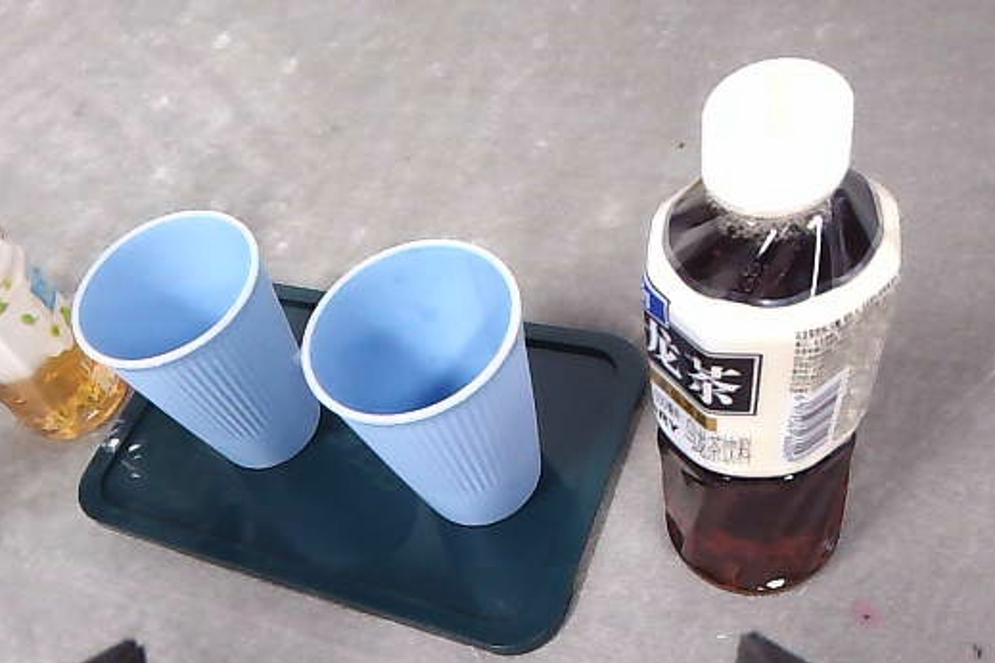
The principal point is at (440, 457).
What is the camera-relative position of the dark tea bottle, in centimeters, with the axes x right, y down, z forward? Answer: (7.6, -4.6, 19.9)
